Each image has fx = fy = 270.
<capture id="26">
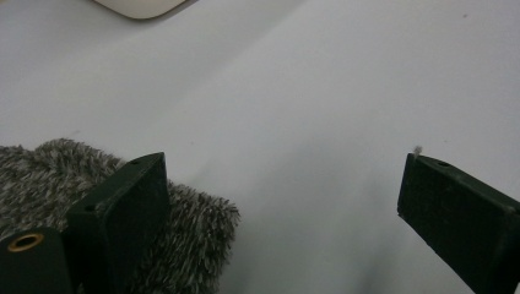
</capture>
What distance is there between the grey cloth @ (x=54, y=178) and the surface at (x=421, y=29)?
Approximately 24.0cm.
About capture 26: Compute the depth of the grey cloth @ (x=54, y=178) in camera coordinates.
Approximately 12.0cm.
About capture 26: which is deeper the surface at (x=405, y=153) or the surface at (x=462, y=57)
The surface at (x=462, y=57).
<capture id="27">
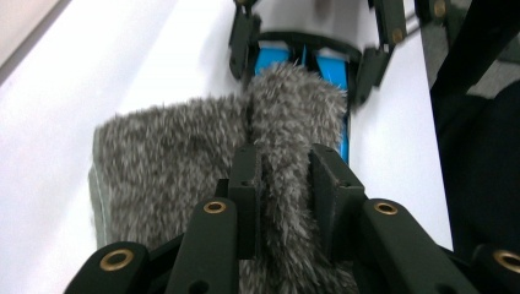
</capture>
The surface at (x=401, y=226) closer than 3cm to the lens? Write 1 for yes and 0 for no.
0
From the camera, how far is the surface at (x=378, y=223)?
Approximately 6.2cm.
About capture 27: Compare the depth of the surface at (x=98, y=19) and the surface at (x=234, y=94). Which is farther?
The surface at (x=98, y=19).
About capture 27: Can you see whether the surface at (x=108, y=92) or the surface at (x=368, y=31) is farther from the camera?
The surface at (x=368, y=31).
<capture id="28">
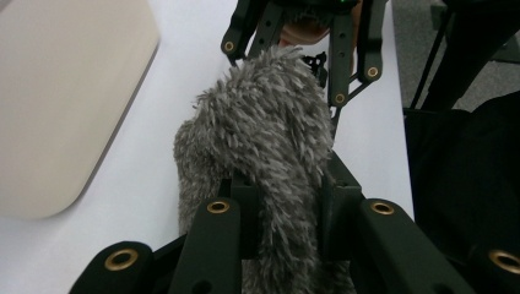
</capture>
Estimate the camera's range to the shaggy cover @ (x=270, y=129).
Approximately 8.4cm.
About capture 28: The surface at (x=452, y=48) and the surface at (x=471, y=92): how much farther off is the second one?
Approximately 62.2cm.
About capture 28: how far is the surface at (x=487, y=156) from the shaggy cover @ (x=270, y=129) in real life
Approximately 33.4cm.
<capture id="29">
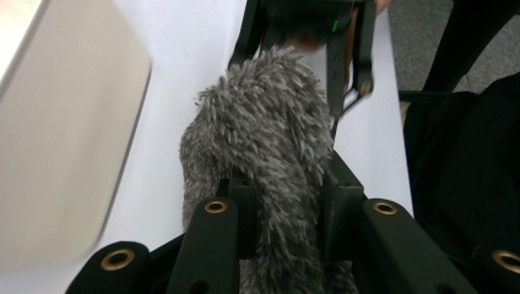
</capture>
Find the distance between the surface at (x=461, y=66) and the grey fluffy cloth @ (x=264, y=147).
Approximately 53.7cm.
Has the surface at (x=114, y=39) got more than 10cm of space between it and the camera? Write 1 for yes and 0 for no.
1
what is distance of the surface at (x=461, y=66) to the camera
Approximately 46.3cm.
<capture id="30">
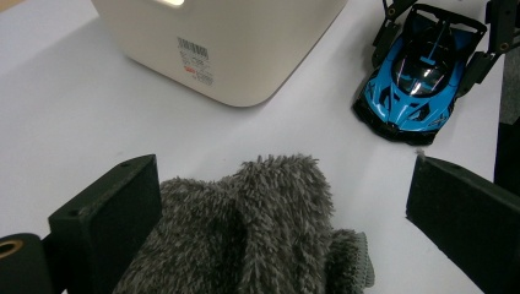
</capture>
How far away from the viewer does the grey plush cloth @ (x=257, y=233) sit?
Approximately 9.0cm.
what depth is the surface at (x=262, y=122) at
Approximately 22.2cm.
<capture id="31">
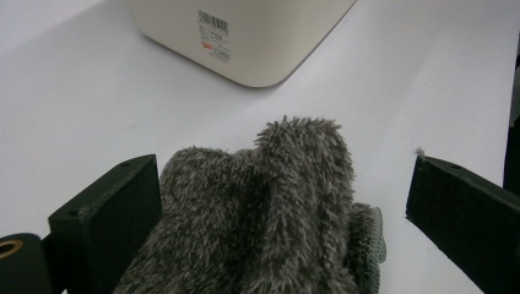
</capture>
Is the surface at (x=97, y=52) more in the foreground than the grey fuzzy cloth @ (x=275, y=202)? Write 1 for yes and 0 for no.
0
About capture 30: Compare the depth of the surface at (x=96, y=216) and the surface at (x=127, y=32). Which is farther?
The surface at (x=127, y=32).
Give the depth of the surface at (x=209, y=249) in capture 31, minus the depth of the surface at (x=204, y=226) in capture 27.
5.7cm.
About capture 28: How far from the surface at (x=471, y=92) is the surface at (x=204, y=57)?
Approximately 116.6cm.
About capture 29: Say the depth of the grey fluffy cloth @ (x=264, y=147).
Approximately 8.4cm.
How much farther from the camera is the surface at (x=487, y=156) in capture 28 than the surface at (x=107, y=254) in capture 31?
23.5cm.
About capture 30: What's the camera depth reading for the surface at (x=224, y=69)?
Approximately 18.3cm.
